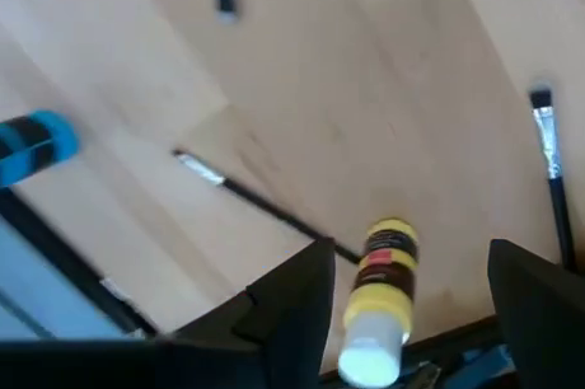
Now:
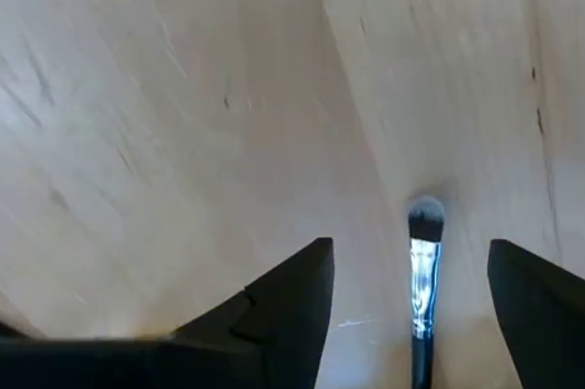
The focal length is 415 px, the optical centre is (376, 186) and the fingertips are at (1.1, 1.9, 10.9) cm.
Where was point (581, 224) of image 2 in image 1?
out of view
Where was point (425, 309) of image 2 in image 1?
[553, 156]
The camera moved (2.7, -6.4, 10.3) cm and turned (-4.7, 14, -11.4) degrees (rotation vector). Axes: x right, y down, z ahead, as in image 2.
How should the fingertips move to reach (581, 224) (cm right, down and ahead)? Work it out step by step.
In image 1: out of view, so can't triangulate
Estimated depth: about 12.5 cm
Right of the camera = (x - centre x) * depth / focal length = (581 - 376) * 12.5 / 415 = 6.2 cm
Down from the camera = (y - centre y) * depth / focal length = (224 - 186) * 12.5 / 415 = 1.1 cm
From the fingertips = (right, down, depth) - fingertips = (6.2, 1.1, 12.5) - (1.1, 1.9, 10.9) = (5.1, -0.8, 1.6) cm
Would the fingertips close on that exact spot? no
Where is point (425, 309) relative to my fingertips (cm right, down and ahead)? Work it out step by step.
In image 1: (553, 156)
Lens distortion: small
Corrected for the turn = (553, 156) rotated by (4.7, -14, 11.4) degrees = (449, 149)
Parallax in y = 149 - 309 = -160 px
Pixels from centre = 149 - 186 = -37 px
Depth = (focal length * move down - pixels from centre * move ahead) / parallax = (415 * (-6.4) - (-37) * 10.3) / (-160) = (-2656 - (-381.1)) / (-160) = -2274.9 / (-160) = 14.2 cm
Right of the camera = (x - centre x) * depth / focal length = (425 - 376) * 14.2 / 415 = 1.7 cm
Down from the camera = (y - centre y) * depth / focal length = (309 - 186) * 14.2 / 415 = 4.2 cm
From the fingertips = (right, down, depth) - fingertips = (1.7, 4.2, 14.2) - (1.1, 1.9, 10.9) = (0.6, 2.3, 3.3) cm
Would the fingertips close on that exact spot? no
